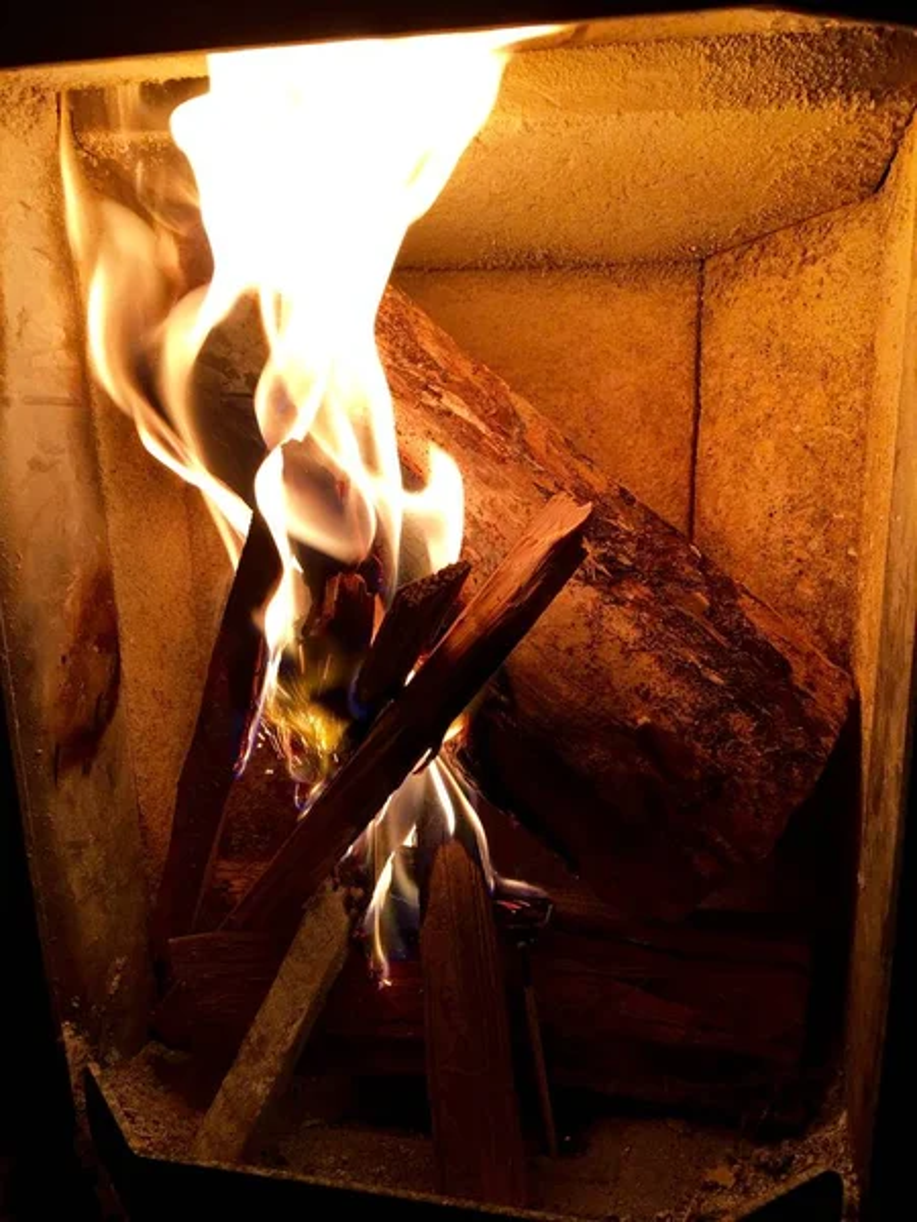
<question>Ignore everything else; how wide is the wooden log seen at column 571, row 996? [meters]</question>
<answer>approximately 0.083 m</answer>
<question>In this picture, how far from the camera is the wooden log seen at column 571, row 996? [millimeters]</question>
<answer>approximately 567 mm</answer>
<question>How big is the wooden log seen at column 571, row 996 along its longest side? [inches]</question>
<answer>approximately 11.8 in</answer>
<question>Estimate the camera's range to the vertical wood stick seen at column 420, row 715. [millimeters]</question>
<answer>approximately 502 mm</answer>
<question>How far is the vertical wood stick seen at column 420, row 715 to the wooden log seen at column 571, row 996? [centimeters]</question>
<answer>approximately 16.7 cm</answer>
